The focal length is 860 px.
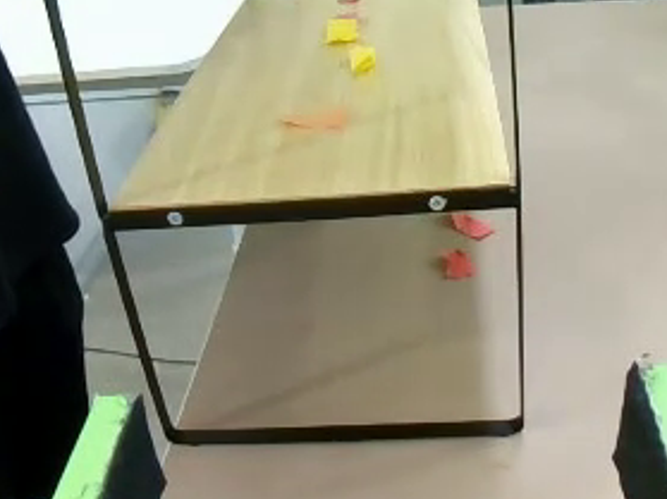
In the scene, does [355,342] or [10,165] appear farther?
[10,165]

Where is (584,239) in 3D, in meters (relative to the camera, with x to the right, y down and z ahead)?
(0.188, -0.005, 0.628)

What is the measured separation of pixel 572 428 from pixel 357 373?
5.53 inches

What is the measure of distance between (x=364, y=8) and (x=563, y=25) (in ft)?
1.624

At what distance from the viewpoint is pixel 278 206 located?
40.8cm

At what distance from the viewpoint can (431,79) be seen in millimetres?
510

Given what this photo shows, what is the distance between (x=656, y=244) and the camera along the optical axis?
1.995ft

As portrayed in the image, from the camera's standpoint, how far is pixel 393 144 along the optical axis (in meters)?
0.441

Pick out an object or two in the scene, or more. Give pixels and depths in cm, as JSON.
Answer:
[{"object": "shelf", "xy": [321, 94], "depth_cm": 51.1}]

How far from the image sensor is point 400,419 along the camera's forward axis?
1.639 ft

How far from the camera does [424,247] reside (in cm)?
65.6

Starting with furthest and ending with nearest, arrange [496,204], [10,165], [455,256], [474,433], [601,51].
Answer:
[601,51], [10,165], [455,256], [474,433], [496,204]

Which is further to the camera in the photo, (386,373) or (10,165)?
(10,165)

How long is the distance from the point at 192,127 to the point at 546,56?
0.596 metres

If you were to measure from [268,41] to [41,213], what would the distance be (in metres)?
0.281

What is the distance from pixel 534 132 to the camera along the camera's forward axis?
0.789 m

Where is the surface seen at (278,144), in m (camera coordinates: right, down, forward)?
(-0.030, -0.056, 0.458)

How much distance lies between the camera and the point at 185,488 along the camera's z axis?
470mm
